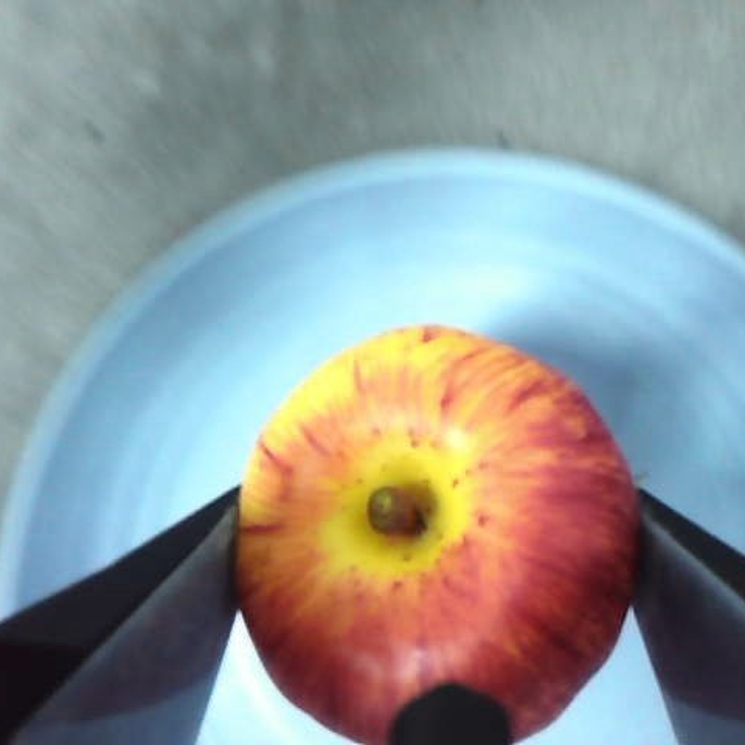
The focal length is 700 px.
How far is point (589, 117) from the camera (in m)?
0.190
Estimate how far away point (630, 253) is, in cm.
16.6
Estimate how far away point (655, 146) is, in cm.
18.6
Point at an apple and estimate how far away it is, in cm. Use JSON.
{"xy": [440, 505], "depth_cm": 10.5}
